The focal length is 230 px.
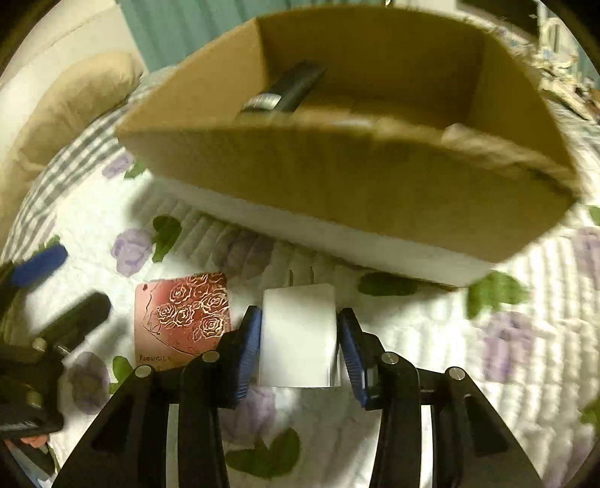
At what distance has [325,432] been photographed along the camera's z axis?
88 mm

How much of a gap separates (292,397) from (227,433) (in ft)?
0.14

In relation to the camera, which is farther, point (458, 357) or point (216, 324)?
point (216, 324)

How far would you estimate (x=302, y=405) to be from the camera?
0.10 metres

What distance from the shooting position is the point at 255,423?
9.5 cm

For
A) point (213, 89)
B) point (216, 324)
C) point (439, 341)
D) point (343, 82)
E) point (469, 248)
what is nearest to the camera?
point (469, 248)

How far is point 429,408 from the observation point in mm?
77

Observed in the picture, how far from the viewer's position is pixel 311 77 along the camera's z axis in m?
0.17

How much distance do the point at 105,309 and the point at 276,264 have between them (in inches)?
5.39

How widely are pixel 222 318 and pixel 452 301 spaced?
13.4cm

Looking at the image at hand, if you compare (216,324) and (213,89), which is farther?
(213,89)

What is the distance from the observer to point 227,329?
0.405ft

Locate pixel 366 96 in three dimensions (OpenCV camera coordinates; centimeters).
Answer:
(6.8, -15.4, 20.0)

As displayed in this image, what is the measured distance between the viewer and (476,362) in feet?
0.27

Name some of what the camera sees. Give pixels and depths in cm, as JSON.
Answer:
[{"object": "white plug-in charger", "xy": [297, 335], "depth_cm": 10.2}, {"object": "cardboard box", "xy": [338, 180], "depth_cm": 7.4}]

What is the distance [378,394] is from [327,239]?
2.99 inches

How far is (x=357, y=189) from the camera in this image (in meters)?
0.07

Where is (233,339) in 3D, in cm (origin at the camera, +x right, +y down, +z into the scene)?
(-2.7, 3.9, 8.6)
